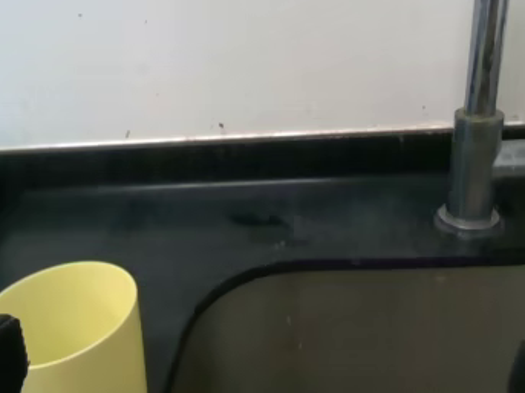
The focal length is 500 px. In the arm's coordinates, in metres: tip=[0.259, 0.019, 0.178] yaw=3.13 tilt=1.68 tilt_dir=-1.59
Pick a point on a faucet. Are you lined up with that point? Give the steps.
Faucet: at (484, 66)
Going straight down, the gripper lands: below the image
Gap right in the image ≈ 0.134 m
Gap up in the image ≈ 0.304 m
Image right, in the arm's axes = (cos(yaw), sin(yaw)) = (cos(3.13), sin(3.13)) = (-1.000, 0.012)
Image up, in the arm's axes = (-sin(yaw), cos(yaw)) = (-0.012, -1.000)
Move = gap right * image right + gap up * image up = 0.134 * (-1.000, 0.012) + 0.304 * (-0.012, -1.000) = (-0.138, -0.302) m
New position = tip + move = (0.259, 0.019) + (-0.138, -0.302) = (0.121, -0.283) m
Distance to move = sqrt((-0.138)^2 + (-0.302)^2) = 0.332 m
Lined up (within 0.02 m)? 0.332 >= 0.02, so no
